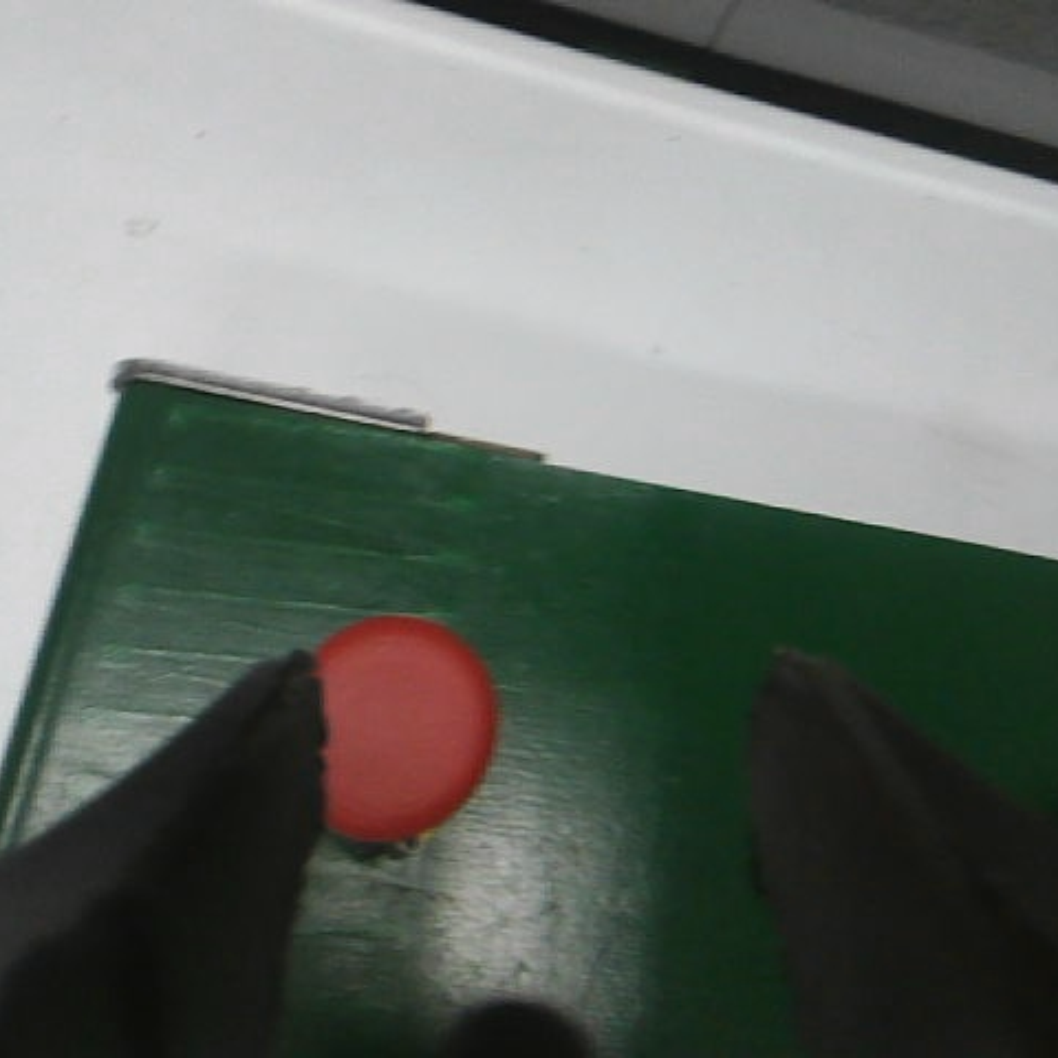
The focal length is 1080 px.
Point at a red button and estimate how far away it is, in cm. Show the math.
Position in the image: (411, 695)
Edge pixels: (404, 617), (415, 835)
Size in pixels = sqrt((415 - 404)^2 + (835 - 617)^2) = 218 px
Real size: about 4.1 cm
Distance from the camera = focal length * real size / size in pixels = 1080 * 4.1 / 218 = 20.3 cm
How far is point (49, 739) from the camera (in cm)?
24.1
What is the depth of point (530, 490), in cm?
28.5
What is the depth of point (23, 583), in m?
0.314
